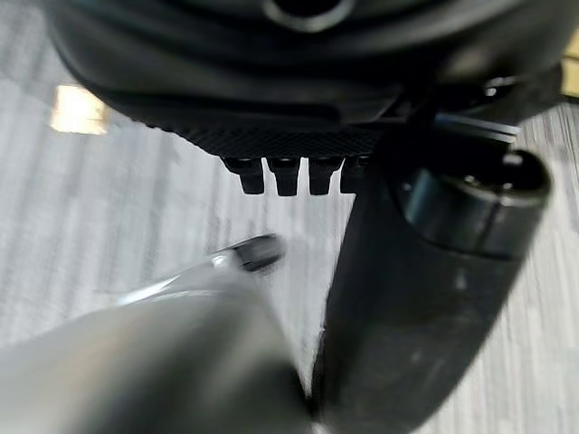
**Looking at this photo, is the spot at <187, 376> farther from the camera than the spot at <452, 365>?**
Yes.

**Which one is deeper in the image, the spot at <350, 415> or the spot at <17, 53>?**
The spot at <17, 53> is the farther one.

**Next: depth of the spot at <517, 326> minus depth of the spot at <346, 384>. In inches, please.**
24.3 inches behind.

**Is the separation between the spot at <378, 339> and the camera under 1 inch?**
No.

